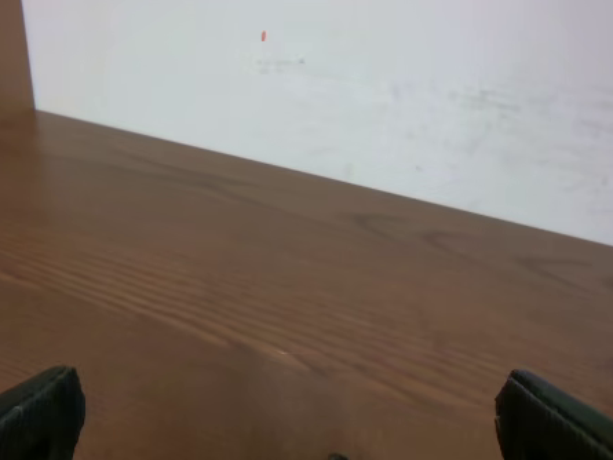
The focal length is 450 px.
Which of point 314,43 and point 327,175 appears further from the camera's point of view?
point 327,175

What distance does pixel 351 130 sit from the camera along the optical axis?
59.7 centimetres

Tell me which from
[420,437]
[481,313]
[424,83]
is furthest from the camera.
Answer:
[424,83]

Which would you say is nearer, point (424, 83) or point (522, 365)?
point (522, 365)

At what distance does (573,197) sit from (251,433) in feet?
1.640

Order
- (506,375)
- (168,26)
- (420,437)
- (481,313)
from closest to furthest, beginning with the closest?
(420,437)
(506,375)
(481,313)
(168,26)

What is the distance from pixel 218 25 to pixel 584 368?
552 mm

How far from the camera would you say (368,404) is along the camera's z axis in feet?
1.011

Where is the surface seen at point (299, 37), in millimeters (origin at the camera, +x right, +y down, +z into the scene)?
(-9, -240, 560)

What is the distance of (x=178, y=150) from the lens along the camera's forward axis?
637 millimetres

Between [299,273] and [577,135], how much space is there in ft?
1.229

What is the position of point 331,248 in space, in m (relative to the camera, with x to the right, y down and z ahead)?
(0.026, 0.020, 0.476)

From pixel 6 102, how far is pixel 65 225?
1.143ft

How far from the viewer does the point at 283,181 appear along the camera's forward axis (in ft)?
1.977

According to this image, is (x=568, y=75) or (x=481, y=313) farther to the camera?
(x=568, y=75)

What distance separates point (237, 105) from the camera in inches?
24.37

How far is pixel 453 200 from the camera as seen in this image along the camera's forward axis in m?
0.607

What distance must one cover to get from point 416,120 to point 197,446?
457 millimetres

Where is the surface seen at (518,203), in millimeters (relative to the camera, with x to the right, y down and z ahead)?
(273, -35, 588)

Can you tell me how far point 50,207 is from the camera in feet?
1.505

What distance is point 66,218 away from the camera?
446mm

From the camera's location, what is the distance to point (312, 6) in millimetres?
540

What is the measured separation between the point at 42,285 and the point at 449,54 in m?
0.490
